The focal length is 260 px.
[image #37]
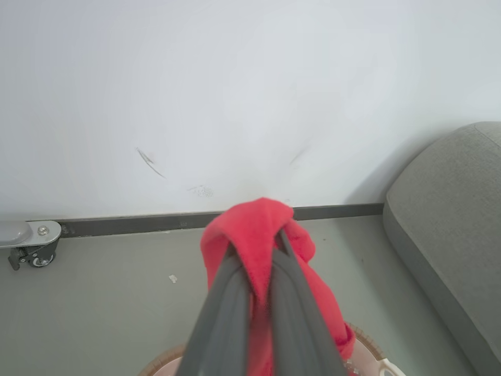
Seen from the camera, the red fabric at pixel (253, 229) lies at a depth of 8.2 centimeters.
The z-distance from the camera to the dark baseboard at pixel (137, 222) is 52.1 centimeters.
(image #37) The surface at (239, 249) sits 7.6 centimeters from the camera.
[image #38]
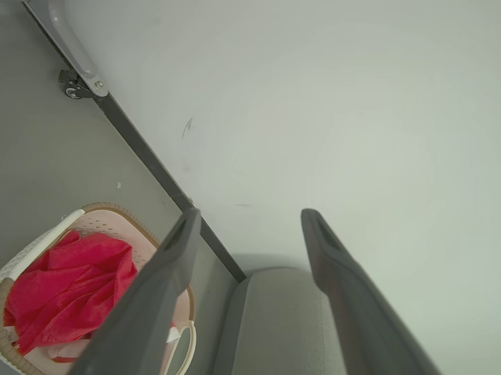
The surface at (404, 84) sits 48.0 centimeters from the camera.
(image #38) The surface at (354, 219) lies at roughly 69.4 centimeters from the camera.
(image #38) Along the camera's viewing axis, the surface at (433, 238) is 68.1 centimeters out.
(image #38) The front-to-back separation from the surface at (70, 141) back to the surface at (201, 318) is 18.8 centimeters.
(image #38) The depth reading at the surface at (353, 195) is 64.9 centimeters.
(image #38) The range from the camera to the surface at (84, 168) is 54.8 centimeters.
